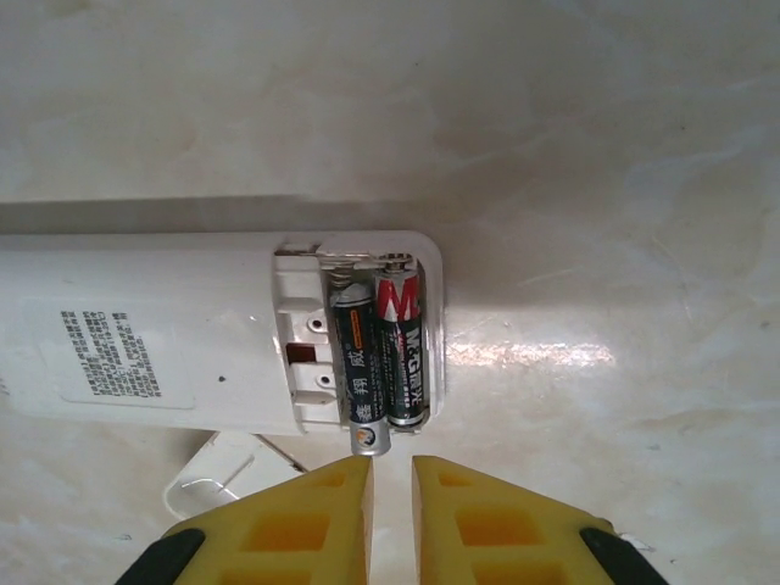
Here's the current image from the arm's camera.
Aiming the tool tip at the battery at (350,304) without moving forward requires 0.9 centimeters to the left and 2.4 centimeters up.
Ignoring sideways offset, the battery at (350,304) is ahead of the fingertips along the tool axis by 2.8 centimeters.
